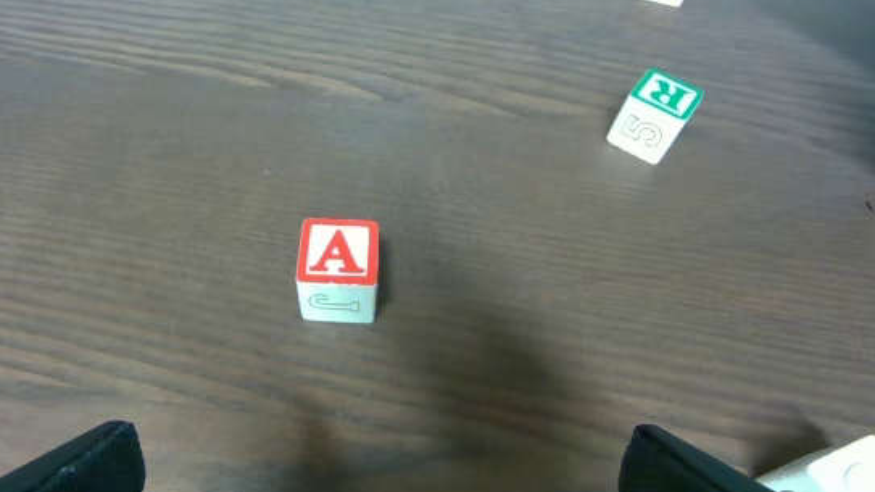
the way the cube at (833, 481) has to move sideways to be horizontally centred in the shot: left.
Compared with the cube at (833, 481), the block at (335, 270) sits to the left in the photo.
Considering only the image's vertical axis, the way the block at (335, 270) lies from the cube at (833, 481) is up.
